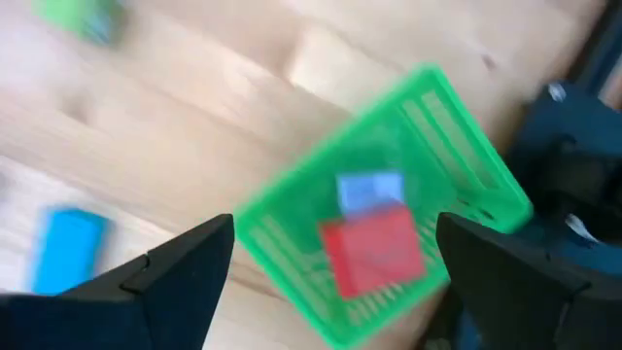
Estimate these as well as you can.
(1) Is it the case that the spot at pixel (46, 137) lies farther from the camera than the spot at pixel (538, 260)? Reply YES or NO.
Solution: YES
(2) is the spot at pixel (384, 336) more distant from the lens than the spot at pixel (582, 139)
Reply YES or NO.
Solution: YES
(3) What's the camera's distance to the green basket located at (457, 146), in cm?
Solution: roughly 21.2 cm
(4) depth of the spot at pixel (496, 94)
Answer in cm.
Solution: roughly 24.3 cm
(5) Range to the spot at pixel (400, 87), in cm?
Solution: roughly 18.5 cm
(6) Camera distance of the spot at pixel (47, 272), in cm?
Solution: roughly 22.4 cm
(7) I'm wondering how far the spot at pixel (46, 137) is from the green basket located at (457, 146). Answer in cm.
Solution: roughly 29.2 cm
